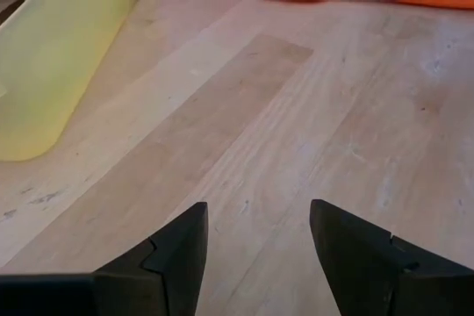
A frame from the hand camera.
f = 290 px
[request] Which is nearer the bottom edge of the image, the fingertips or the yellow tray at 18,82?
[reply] the fingertips
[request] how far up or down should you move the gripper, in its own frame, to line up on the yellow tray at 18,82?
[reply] up by 44mm
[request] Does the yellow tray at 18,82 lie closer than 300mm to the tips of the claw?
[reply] yes
